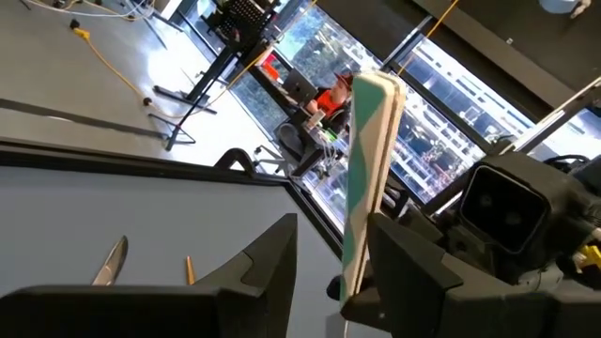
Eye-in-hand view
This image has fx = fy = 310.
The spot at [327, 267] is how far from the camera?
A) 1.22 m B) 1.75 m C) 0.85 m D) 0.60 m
D
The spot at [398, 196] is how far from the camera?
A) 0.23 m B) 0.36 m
A
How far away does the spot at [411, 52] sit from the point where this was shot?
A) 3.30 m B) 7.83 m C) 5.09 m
A
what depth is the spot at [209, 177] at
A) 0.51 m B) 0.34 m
A
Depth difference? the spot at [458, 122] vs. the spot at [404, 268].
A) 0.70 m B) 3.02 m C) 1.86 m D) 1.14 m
B
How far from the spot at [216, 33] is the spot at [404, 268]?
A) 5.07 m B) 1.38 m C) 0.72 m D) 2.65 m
D
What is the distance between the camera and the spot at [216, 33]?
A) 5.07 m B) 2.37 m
B
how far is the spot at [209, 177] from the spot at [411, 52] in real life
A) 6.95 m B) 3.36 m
B
